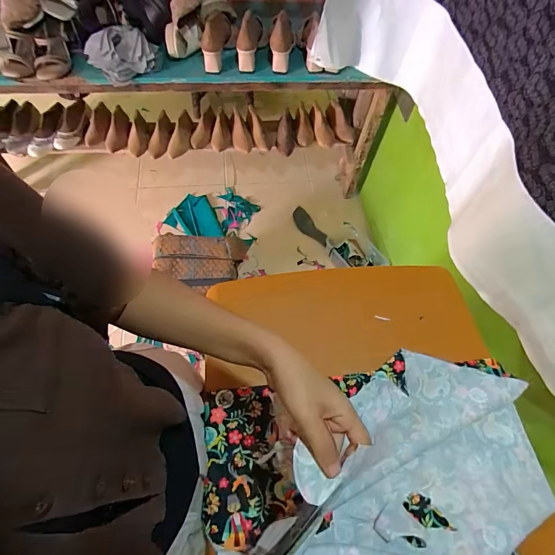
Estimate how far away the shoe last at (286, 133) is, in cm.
146.1
